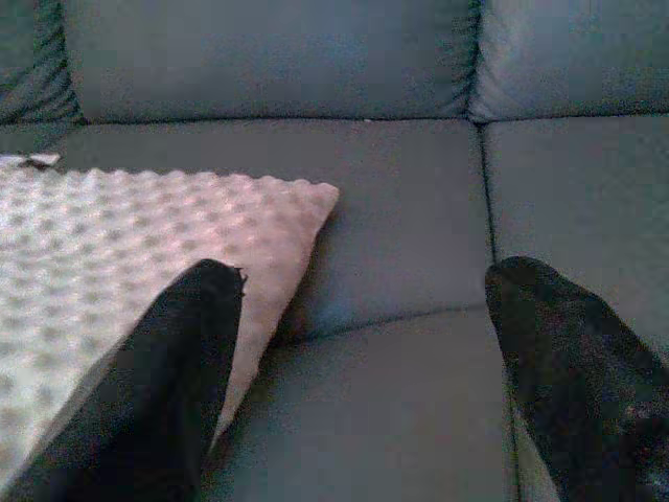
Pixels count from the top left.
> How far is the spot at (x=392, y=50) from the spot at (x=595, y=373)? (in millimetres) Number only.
464
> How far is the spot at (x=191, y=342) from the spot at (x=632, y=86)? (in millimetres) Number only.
511
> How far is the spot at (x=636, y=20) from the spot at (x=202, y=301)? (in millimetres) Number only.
500
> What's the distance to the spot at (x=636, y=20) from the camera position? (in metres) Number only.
0.396
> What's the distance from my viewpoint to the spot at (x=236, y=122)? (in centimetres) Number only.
50.2
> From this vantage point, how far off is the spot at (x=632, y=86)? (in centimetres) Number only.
42.0
